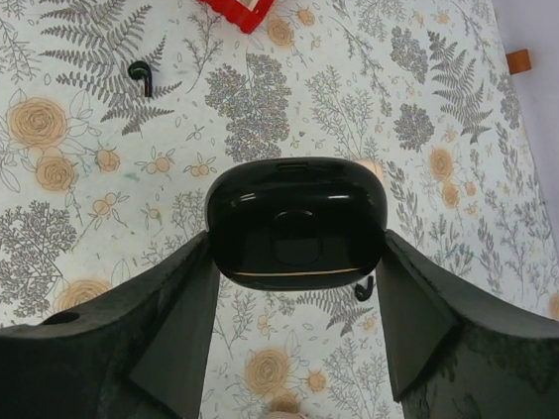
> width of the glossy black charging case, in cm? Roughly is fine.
5
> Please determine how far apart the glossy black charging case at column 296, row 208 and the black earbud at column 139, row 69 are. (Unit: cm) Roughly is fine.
30
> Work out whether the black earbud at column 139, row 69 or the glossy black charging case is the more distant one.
black earbud
